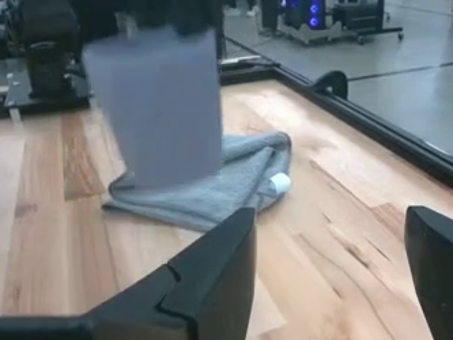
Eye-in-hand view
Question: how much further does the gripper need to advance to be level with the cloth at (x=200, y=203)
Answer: 27.2cm.

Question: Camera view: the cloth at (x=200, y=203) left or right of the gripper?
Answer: Left.

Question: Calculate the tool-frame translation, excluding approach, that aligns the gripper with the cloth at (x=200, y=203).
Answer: Left 9.3cm / down 14.0cm.

